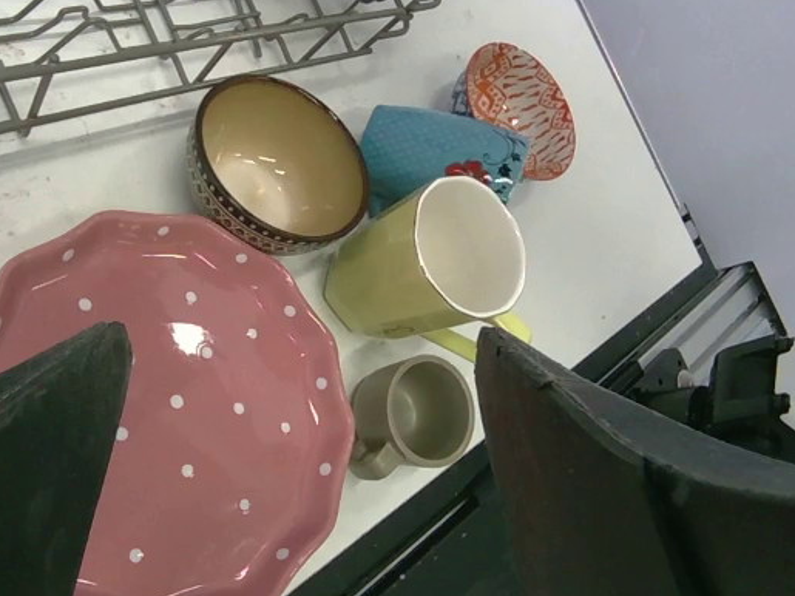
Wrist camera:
Question: For the slowest grab of the pink plate located at (215, 511), should the gripper parked at the right or left edge of the picture be used?
Answer: right

Question: If the gripper pulled the small grey mug located at (411, 400) sideways toward itself, which way would the small grey mug located at (411, 400) slide, right or left, from the camera's view?
Answer: left

